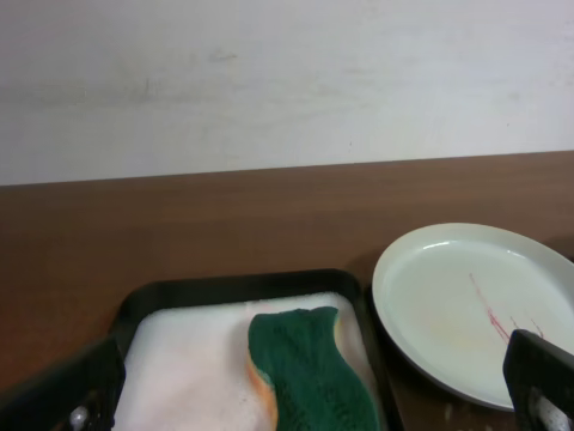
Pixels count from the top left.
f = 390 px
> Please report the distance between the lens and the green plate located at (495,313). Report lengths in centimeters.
Approx. 31.1 centimeters
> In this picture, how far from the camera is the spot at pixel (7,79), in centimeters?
Approx. 54.5 centimeters
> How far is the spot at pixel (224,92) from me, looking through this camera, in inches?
Approx. 22.5 inches
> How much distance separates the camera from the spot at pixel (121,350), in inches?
Approx. 11.4 inches
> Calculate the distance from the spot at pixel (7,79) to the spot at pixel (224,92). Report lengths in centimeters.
Approx. 28.3 centimeters
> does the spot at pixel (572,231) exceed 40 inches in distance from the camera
No
